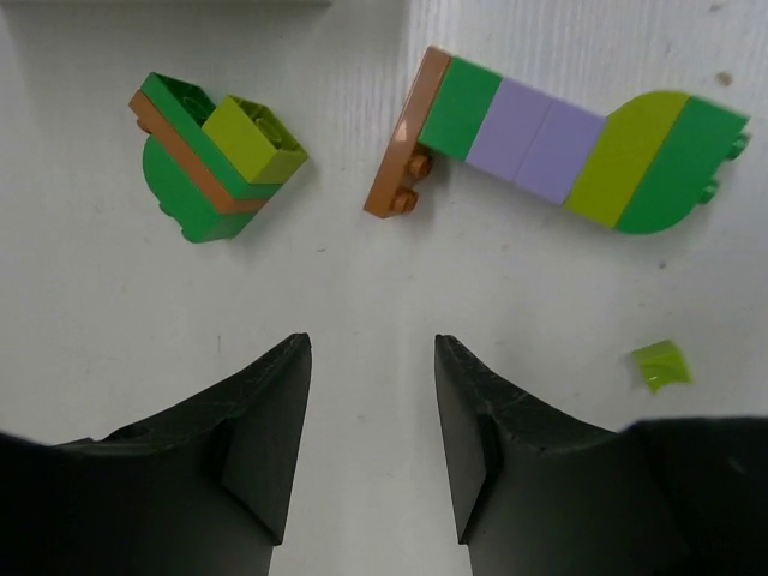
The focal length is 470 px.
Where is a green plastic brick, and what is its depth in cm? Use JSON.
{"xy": [468, 89], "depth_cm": 16.5}
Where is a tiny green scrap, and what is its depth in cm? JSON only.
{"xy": [660, 360], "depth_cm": 18.9}
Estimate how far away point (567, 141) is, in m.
0.160
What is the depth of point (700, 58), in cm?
17.1
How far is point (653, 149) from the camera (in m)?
0.154
